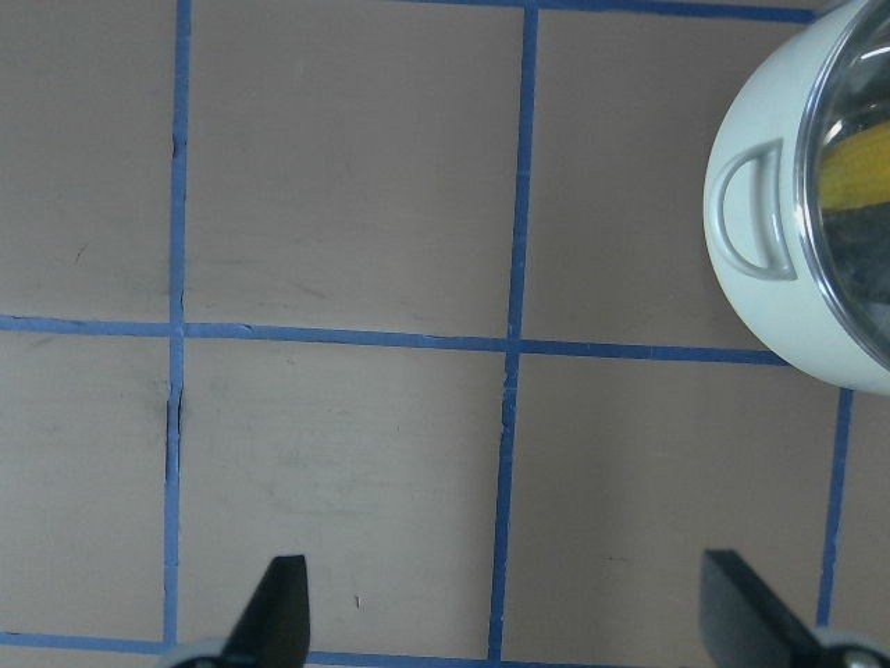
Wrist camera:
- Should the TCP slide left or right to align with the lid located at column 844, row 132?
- I'm going with right.
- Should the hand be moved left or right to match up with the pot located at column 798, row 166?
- Should be right.
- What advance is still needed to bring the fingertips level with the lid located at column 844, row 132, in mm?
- The lid located at column 844, row 132 is 234 millimeters ahead.
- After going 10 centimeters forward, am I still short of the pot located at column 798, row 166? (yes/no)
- yes
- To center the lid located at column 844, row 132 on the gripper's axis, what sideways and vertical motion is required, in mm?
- It's 221 millimeters right and 154 millimeters up in the gripper's frame.
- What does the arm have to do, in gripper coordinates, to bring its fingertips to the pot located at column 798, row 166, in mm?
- The TCP reaches the pot located at column 798, row 166 after a tool-frame translation of 160 millimeters right, 124 millimeters up and 168 millimeters forward.
